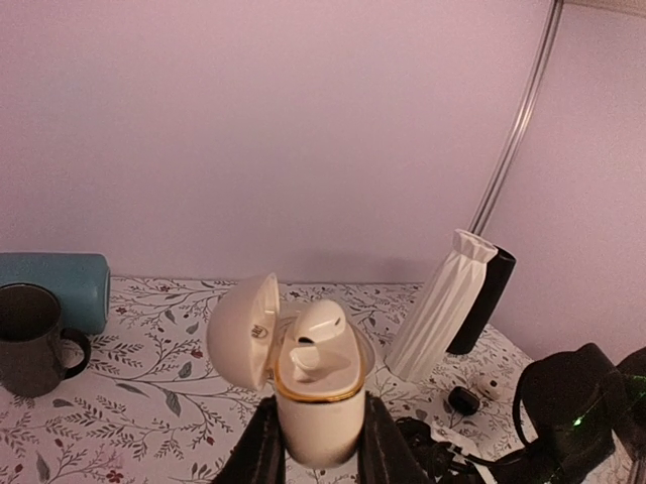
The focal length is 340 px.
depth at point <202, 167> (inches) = 19.1
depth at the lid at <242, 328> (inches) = 3.1
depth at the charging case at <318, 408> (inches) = 2.7
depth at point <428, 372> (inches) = 19.5
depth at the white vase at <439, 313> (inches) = 17.8
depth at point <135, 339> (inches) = 15.2
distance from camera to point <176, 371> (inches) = 14.5
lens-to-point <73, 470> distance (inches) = 7.9
